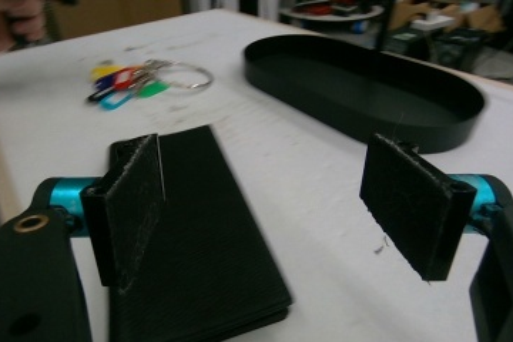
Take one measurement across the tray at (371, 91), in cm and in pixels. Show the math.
Actual size: about 24.5 cm
Opposite edges: (245, 63), (474, 124)
Apparent size = sqrt((474 - 245)^2 + (124 - 63)^2) = 237 px
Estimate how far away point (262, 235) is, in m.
0.193
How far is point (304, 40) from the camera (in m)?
0.469
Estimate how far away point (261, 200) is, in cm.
24.0
